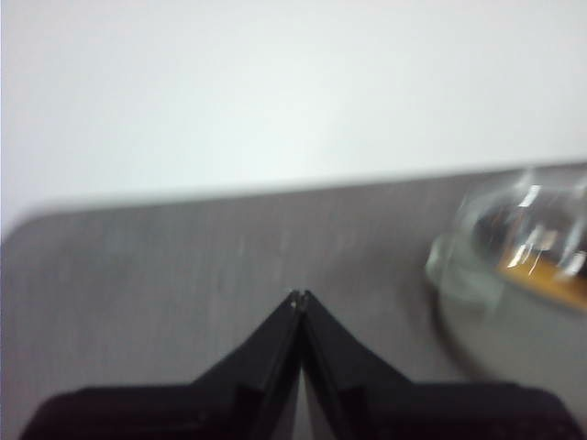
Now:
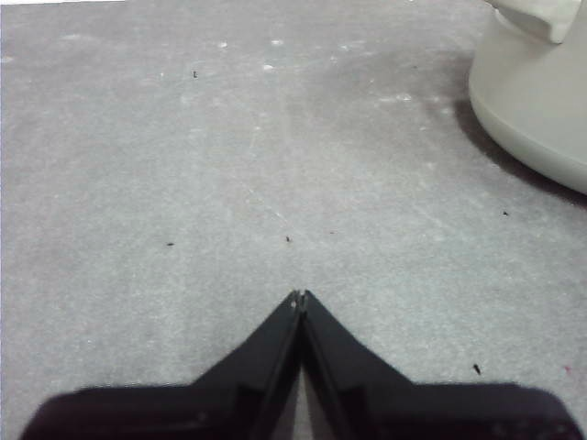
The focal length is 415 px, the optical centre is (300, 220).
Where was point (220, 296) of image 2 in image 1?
out of view
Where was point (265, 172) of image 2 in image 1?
hidden
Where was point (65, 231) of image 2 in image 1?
out of view
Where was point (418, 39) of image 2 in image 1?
[392, 232]
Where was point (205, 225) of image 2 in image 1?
out of view
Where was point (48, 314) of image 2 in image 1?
out of view
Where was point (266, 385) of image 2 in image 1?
on the gripper
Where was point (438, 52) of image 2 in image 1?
[409, 246]
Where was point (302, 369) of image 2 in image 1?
on the gripper
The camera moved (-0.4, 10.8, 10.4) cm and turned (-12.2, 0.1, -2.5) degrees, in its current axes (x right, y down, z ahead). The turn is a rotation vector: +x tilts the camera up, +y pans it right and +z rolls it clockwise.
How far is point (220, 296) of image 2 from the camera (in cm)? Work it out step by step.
In image 1: out of view, so can't triangulate
Estimated depth ≈ 22.7 cm
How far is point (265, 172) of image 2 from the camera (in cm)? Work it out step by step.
In image 1: hidden, so can't triangulate
Estimated depth ≈ 30.7 cm
